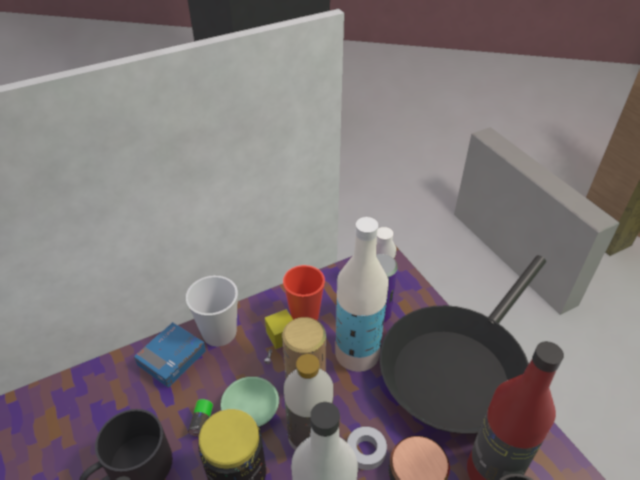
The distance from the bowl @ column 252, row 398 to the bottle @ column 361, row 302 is 25.1 centimetres.
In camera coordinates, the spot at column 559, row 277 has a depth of 209.7 centimetres.
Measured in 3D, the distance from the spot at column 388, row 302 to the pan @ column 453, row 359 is 14.5 centimetres.
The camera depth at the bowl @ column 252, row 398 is 92.8 centimetres.
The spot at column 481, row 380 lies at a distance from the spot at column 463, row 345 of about 7.2 centimetres.
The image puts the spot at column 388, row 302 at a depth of 99.9 centimetres.
